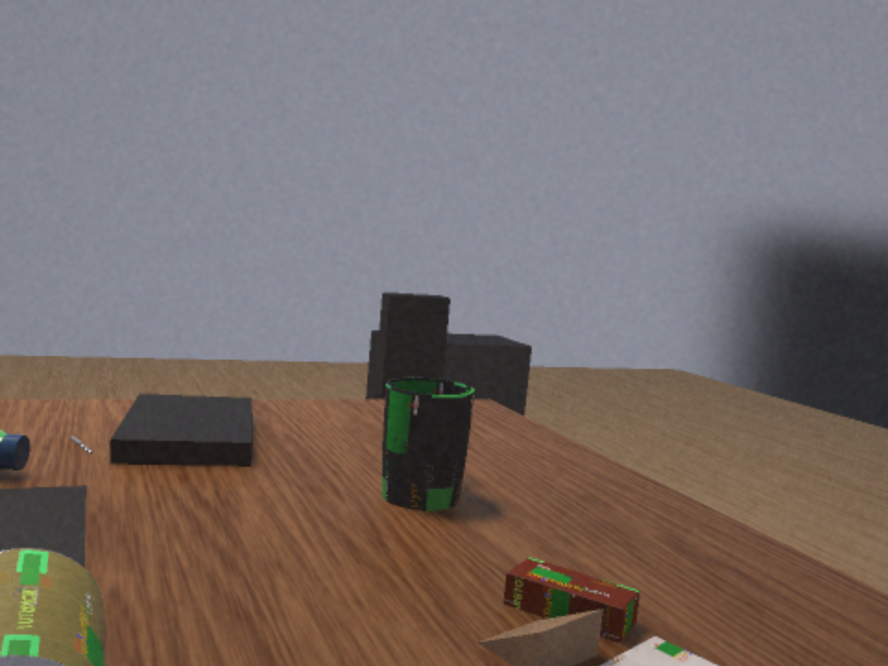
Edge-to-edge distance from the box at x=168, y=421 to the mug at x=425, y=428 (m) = 0.14
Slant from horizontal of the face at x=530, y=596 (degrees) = 90
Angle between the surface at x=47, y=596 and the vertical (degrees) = 69
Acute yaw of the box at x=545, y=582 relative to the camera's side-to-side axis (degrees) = 31
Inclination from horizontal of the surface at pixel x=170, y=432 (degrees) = 1
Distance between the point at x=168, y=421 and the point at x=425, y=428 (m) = 0.30
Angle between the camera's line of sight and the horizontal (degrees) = 7
